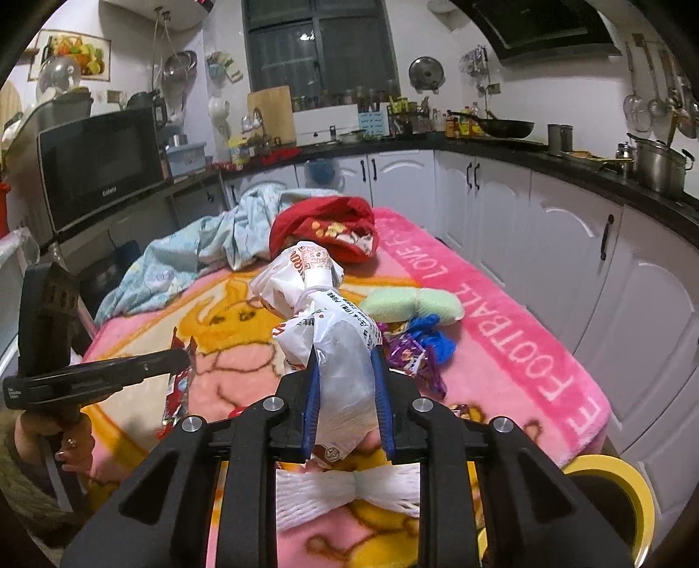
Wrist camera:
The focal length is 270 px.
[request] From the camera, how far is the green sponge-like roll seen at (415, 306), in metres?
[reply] Approximately 0.316m
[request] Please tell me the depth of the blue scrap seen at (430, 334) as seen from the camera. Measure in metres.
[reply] Approximately 0.287m
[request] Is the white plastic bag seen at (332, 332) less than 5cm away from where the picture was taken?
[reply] No
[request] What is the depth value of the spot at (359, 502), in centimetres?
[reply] Approximately 16.4cm
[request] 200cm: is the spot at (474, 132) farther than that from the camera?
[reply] No
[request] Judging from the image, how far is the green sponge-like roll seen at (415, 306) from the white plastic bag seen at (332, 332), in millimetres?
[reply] Approximately 227mm
